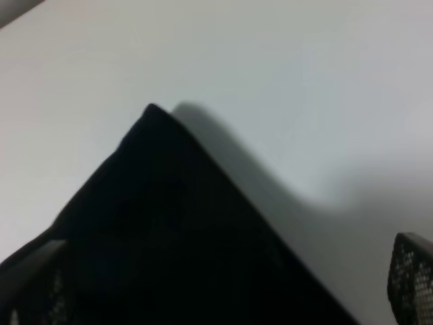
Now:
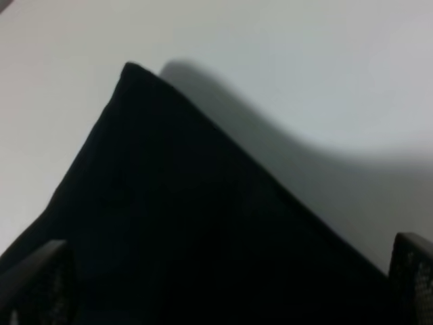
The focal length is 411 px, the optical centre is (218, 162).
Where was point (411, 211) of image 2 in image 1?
[385, 267]
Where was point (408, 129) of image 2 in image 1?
[392, 198]
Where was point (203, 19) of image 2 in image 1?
[226, 65]
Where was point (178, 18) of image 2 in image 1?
[201, 59]
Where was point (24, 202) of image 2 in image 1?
[31, 204]
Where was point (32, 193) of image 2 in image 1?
[40, 197]
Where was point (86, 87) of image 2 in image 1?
[104, 105]
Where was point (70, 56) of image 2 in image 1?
[90, 72]
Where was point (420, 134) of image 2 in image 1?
[401, 204]
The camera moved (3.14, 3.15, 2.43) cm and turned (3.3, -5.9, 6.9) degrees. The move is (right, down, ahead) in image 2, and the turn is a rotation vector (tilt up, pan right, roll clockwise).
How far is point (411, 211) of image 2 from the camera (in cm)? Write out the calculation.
Same point in image 1: (385, 267)
Lens distortion: small
Without the rotation = (385, 267) rotated by (-3.3, 5.9, -6.9) degrees = (454, 274)
Parallax in y = 274 - 211 = 63 px
Pixels from centre = 274 - 162 = 112 px
Depth = (focal length × move down - pixels from centre × move ahead) / parallax = (411 × 3.15 - 112 × 2.43) / 63 = (1294.65 - 272.16) / 63 = 1022.49 / 63 = 16.2 cm
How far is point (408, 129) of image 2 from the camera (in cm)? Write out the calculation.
Same point in image 1: (392, 198)
Lens distortion: small
Without the rotation = (392, 198) rotated by (-3.3, 5.9, -6.9) degrees = (450, 199)
Parallax in y = 199 - 129 = 70 px
Pixels from centre = 199 - 162 = 37 px
Depth = (focal length × move down - pixels from centre × move ahead) / parallax = (411 × 3.15 - 37 × 2.43) / 70 = (1294.65 - 89.91) / 70 = 1204.74 / 70 = 17.2 cm
